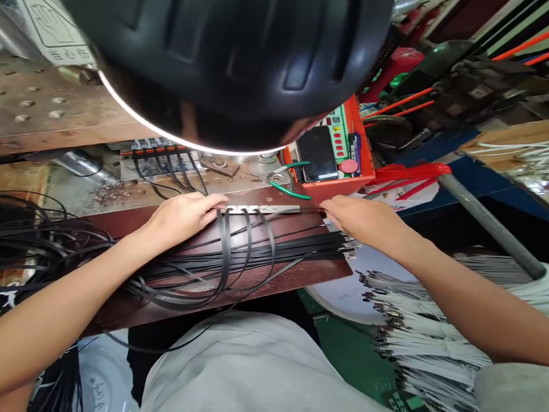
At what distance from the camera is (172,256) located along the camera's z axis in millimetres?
257

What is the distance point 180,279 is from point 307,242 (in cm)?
21.7

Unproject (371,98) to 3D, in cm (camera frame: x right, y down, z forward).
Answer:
(73.6, -111.6, 159.6)

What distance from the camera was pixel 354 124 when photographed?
1.531 feet

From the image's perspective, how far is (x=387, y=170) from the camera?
0.509 meters

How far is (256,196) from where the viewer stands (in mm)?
342

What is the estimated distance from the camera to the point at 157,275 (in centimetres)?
23.3

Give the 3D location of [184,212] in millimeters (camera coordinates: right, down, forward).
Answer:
(-109, 10, 201)

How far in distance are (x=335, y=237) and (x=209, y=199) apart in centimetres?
22.9

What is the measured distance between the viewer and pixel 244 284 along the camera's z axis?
0.266m

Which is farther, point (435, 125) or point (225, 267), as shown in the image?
point (435, 125)

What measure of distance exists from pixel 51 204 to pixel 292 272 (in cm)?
43.7

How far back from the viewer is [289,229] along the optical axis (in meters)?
0.326

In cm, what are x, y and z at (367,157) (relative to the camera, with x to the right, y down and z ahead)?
(20.8, -14.7, 46.5)

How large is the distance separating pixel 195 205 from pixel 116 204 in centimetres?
20.2

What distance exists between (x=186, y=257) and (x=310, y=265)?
7.78 inches

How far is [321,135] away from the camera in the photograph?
1.416ft

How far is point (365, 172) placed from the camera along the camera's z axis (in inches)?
19.00

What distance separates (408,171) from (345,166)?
14.1 centimetres
